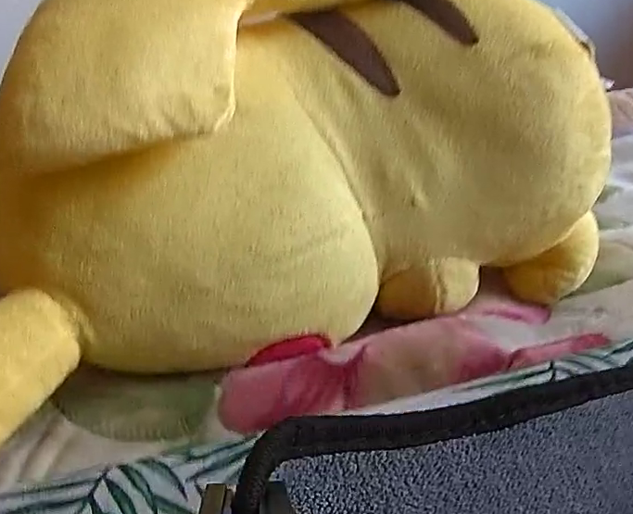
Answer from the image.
Operator: If you stretched a string from point column 256, row 259 straight to point column 453, row 55, how long would it be?
Robot: around 0.156 m
Operator: Could you estimate how far point column 196, row 467 is from the camera?
Robot: around 0.247 m
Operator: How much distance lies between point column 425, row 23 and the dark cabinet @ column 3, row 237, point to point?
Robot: not in the image
Operator: Quick sanity check: the big yellow plush toy @ column 291, row 163 more than 0.6 m out from the camera? Write 1 for yes and 0 for no.
Robot: 0
